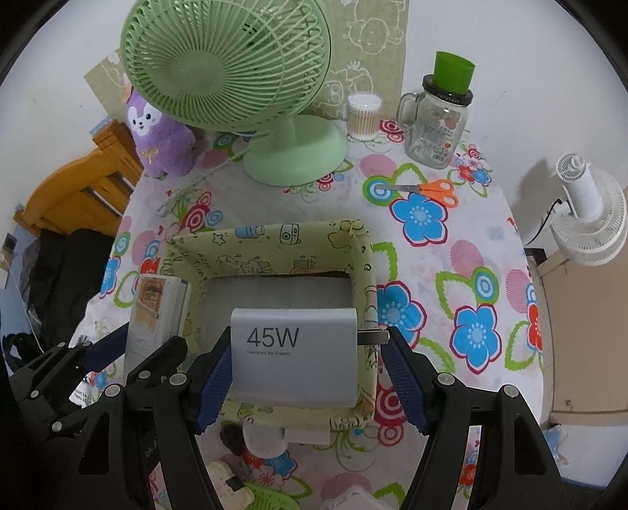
distance to the spot at x=143, y=140 minus distance to the spot at x=499, y=314: 0.065 m
straight-line distance the spot at x=359, y=319 to the spot at x=499, y=314: 0.213 m
the spot at x=359, y=319 distance from viewpoint: 0.179 m
lens-to-spot at x=404, y=102 distance: 0.281 m
the spot at x=157, y=234 camera depth: 0.341 m
more distant: the spot at x=373, y=380 or the spot at x=359, y=239: the spot at x=359, y=239
distance from the spot at x=157, y=234 to the spot at x=404, y=102: 0.444 m
